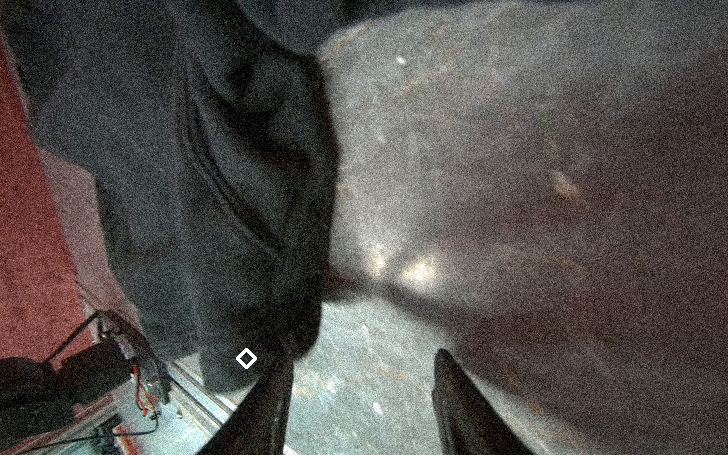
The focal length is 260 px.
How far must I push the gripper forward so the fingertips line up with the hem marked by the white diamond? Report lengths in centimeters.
0.6cm.
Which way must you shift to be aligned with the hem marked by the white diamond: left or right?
Left.
